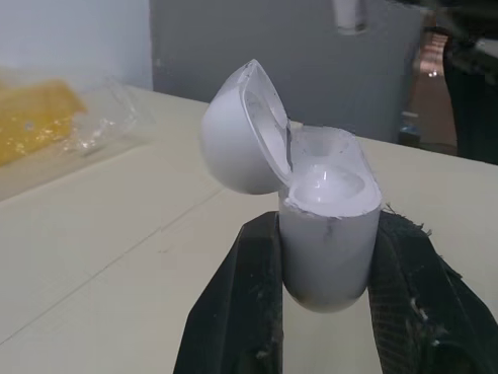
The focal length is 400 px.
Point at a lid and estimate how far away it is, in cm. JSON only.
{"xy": [244, 128], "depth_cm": 7.4}
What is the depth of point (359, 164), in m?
0.085
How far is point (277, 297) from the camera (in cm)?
6.7
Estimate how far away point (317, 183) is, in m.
0.078
